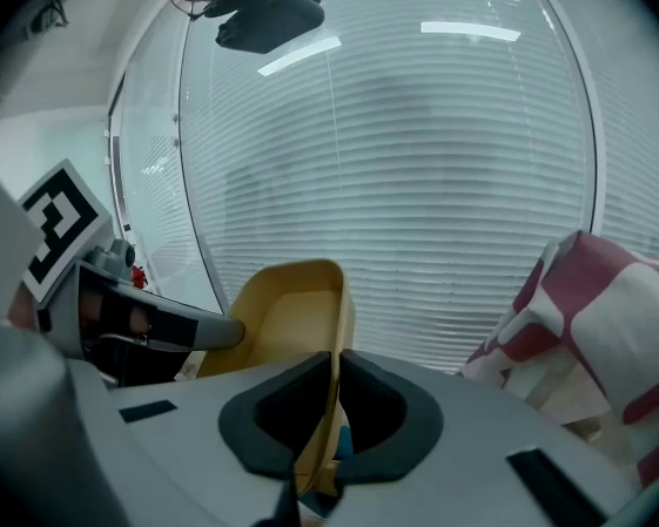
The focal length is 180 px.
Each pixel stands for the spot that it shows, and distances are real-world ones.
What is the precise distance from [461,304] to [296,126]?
1.652 ft

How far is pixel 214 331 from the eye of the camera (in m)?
0.128

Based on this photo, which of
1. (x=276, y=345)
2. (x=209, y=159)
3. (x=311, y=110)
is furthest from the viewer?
(x=209, y=159)

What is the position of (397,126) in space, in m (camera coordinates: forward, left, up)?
(0.238, -0.110, 0.228)

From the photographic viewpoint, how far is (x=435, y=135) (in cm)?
22.2

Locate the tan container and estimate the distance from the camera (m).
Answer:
(278, 318), 0.171 m

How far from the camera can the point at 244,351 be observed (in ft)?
0.505

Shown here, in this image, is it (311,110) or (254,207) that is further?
(254,207)

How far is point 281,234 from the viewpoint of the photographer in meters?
0.409

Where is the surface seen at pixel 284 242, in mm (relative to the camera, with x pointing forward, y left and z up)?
(415, 106, 50)

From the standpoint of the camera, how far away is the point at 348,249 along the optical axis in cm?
36.7

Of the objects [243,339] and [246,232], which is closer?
[243,339]

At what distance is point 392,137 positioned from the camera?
24.9cm

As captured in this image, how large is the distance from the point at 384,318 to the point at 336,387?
1.131ft

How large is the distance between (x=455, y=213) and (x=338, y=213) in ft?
0.706

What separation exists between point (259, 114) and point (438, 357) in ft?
2.446

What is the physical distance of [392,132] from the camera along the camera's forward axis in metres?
0.245

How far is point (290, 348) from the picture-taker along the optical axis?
0.499ft
